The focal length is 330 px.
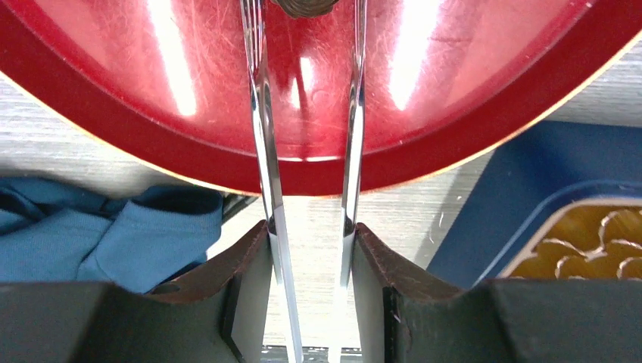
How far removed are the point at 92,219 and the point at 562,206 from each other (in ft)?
0.91

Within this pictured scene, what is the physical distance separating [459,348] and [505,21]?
0.537 feet

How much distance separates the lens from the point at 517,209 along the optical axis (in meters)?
0.18

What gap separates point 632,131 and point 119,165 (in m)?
0.32

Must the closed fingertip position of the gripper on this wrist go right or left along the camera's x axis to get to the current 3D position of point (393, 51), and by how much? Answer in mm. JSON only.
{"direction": "right", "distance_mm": 41}

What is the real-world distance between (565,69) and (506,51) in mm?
27

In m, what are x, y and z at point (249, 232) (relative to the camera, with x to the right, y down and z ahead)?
(-0.025, 0.017, 0.121)

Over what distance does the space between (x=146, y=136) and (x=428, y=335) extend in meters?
0.18

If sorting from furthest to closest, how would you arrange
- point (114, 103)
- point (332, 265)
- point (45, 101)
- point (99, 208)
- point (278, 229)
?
point (332, 265), point (99, 208), point (114, 103), point (45, 101), point (278, 229)

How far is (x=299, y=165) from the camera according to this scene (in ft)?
0.68

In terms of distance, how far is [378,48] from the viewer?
16.1 centimetres

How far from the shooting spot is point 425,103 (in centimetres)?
18.1

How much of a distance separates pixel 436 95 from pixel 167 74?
144 millimetres

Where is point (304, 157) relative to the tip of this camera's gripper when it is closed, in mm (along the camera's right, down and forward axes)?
(-5, -36, 57)

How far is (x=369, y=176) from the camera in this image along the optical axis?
19.6 cm

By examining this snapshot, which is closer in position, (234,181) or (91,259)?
(234,181)

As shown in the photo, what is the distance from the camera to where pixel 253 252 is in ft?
0.33

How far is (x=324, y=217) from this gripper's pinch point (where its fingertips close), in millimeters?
104

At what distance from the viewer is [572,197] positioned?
0.15 m

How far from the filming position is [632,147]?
0.18 meters

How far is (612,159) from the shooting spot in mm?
166

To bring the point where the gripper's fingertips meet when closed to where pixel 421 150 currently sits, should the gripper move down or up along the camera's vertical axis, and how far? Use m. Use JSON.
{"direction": "up", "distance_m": 0.039}

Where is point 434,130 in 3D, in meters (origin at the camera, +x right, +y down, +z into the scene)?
(0.068, -0.032, 0.190)

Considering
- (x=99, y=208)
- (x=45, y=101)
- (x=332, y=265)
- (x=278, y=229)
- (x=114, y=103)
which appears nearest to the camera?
(x=278, y=229)

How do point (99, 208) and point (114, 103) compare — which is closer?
point (114, 103)

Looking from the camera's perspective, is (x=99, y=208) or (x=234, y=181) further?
(x=99, y=208)

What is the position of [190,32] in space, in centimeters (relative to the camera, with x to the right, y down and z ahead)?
(-6.1, -7.4, 15.7)
